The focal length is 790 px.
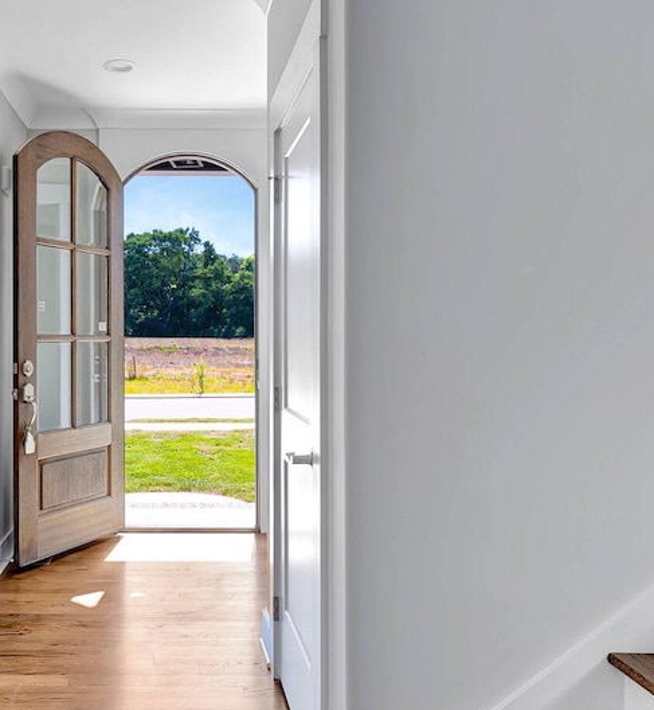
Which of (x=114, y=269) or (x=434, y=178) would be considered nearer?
(x=434, y=178)

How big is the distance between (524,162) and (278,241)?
1.22 m

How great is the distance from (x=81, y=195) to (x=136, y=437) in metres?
4.43

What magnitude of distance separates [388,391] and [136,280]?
7505mm

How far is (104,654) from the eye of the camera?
2.88 metres

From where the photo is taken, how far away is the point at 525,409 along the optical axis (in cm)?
166

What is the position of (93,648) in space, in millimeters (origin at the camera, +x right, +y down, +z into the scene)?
(-882, 1107, 2934)

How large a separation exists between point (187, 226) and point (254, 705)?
6.91 metres

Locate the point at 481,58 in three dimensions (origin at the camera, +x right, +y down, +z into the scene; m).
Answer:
(0.32, -0.62, 1.66)

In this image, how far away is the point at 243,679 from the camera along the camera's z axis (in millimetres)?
2671

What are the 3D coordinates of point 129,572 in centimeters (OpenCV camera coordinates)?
(-101, 111, 398)

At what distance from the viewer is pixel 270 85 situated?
10.2 ft

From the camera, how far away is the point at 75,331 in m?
4.41

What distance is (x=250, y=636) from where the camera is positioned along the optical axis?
10.1 ft

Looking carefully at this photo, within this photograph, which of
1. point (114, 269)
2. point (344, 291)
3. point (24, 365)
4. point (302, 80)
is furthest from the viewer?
point (114, 269)

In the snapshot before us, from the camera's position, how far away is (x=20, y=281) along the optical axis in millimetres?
3988

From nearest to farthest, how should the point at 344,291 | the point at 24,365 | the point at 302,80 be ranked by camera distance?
the point at 344,291
the point at 302,80
the point at 24,365

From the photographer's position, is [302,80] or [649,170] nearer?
[649,170]

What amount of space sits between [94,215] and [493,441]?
359 centimetres

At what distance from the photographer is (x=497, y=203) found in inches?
65.2

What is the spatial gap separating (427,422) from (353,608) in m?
0.41

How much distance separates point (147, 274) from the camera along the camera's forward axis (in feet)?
28.7

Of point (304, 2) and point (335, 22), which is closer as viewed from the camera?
point (335, 22)
